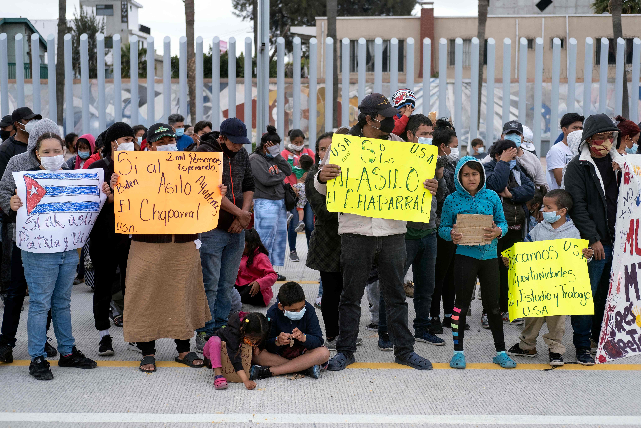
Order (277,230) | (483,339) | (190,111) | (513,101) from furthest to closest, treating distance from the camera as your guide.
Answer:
(513,101) → (190,111) → (277,230) → (483,339)

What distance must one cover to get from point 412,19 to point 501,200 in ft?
85.4

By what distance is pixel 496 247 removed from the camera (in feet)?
16.6

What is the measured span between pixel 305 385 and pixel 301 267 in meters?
4.31

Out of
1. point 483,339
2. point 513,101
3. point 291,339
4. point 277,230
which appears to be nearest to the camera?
point 291,339

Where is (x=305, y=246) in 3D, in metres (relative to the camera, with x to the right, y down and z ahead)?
(-0.25, 0.55, 10.25)

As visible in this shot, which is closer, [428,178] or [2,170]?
[428,178]

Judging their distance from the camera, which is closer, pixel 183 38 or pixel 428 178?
pixel 428 178

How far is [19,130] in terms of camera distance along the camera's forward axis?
562 cm

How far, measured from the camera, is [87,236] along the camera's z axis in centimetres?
452

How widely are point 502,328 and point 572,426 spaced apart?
1.12 meters

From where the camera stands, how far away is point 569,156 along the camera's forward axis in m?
6.47

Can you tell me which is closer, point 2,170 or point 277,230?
point 2,170

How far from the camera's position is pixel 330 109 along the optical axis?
13.2 meters

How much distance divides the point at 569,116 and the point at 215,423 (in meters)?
4.98

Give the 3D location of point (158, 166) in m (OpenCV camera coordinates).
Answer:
(-1.22, -0.35, 4.48)

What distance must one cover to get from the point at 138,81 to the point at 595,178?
1595cm

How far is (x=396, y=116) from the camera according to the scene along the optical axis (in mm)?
4910

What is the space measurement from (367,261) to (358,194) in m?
0.51

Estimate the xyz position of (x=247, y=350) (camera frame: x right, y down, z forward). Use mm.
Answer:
(-512, 954, 4188)

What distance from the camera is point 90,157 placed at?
263 inches

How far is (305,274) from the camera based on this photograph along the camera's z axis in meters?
8.05

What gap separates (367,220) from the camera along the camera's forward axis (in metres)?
4.42
